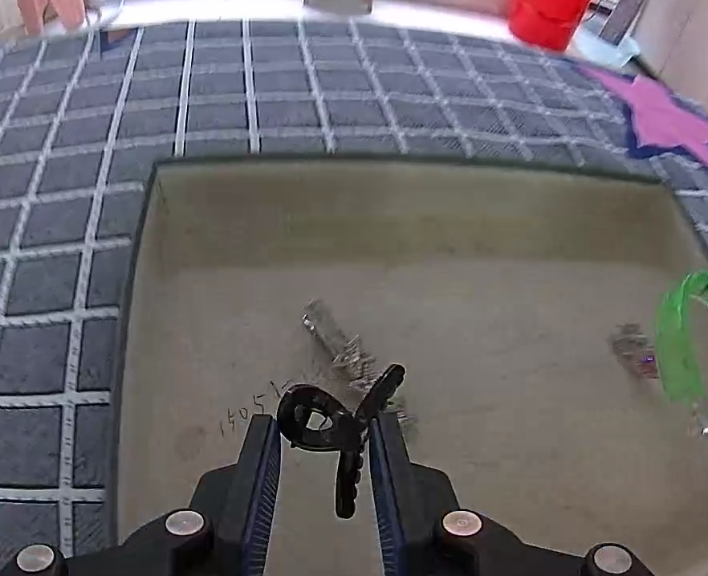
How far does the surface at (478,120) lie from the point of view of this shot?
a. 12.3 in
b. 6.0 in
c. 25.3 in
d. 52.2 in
a. 12.3 in
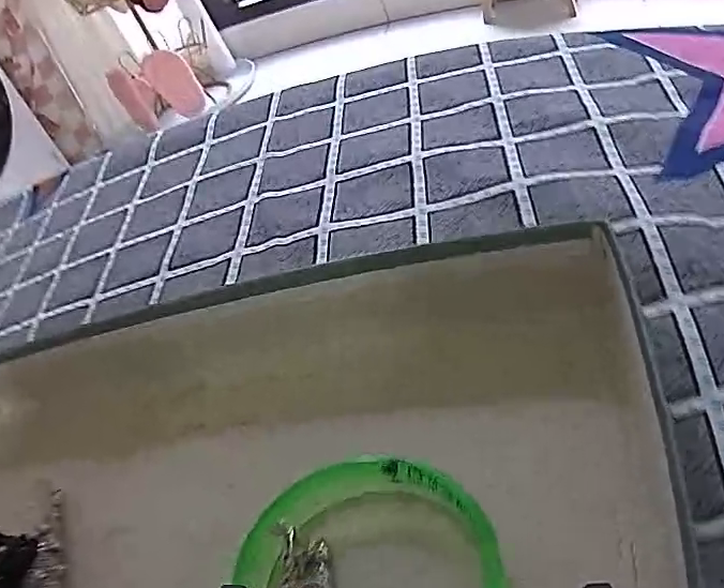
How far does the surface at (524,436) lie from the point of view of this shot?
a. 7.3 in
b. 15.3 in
a. 7.3 in
